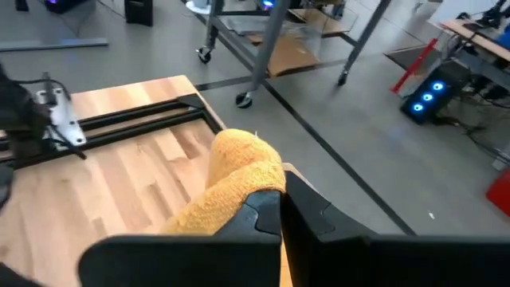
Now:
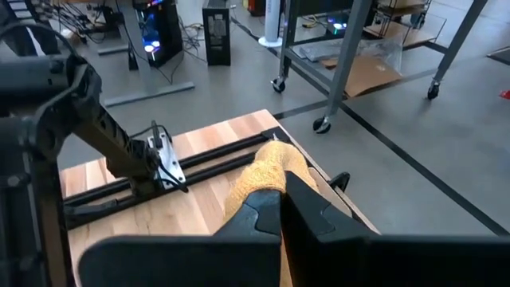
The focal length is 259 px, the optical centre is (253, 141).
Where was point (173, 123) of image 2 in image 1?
[77, 81]
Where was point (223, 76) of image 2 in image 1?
[144, 37]
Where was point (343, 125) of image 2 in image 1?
[264, 102]
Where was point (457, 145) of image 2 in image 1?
[355, 127]
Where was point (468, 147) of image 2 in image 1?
[362, 129]
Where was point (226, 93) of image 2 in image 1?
[146, 57]
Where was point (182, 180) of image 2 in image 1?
[82, 142]
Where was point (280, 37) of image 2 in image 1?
[209, 4]
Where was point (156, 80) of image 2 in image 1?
[57, 29]
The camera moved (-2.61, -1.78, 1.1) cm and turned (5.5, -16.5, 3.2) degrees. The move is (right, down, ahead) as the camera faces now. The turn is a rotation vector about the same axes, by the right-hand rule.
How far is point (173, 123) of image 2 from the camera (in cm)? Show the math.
Same point in image 1: (77, 81)
Lens distortion: small
With the camera's turn undone = (77, 81) rotated by (-5.5, 16.5, -3.2) degrees = (170, 119)
Parallax in y = 119 - 123 = -4 px, too small to triangulate
Estimated depth: about 193.6 cm
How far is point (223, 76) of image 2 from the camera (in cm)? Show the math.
Same point in image 1: (144, 37)
Lens distortion: small
With the camera's turn undone = (144, 37) rotated by (-5.5, 16.5, -3.2) degrees = (222, 75)
Parallax in x = 222 - 223 = -1 px, too small to triangulate
Estimated depth: about 247.1 cm
